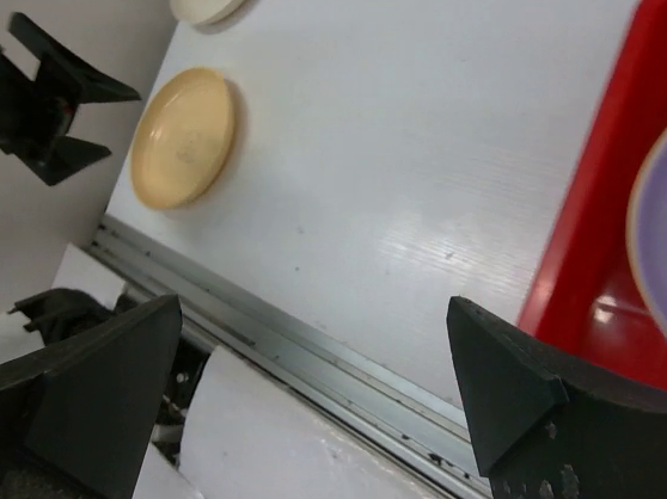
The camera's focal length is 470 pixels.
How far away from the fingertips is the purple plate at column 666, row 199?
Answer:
~23.5 centimeters
